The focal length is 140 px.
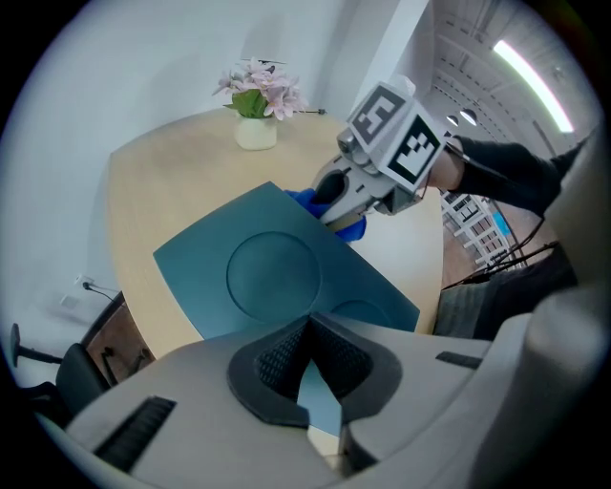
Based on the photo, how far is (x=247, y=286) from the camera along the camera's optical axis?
0.351 ft

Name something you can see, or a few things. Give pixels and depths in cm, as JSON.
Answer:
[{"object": "teal tray", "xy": [271, 271], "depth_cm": 11.8}]

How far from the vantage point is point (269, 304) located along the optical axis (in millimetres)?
105

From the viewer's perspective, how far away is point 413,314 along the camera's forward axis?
5.02 inches

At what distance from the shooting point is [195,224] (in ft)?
0.382

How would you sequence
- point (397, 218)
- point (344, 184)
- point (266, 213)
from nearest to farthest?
1. point (266, 213)
2. point (344, 184)
3. point (397, 218)

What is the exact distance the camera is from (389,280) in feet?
0.734

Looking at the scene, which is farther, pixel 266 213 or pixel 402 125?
pixel 266 213

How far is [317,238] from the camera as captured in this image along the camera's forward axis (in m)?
0.144

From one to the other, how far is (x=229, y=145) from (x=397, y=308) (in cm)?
46.2

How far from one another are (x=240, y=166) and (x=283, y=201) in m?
0.197

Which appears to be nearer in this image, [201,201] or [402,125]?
[402,125]

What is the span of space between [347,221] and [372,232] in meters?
0.122

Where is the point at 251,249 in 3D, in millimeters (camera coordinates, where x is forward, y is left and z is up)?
(122, 48, -6)

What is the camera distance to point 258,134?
0.276 meters

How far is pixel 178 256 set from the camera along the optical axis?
99 millimetres

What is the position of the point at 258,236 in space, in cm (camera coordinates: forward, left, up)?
(12.9, 4.4, 0.6)

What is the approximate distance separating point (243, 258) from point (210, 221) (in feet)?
0.170
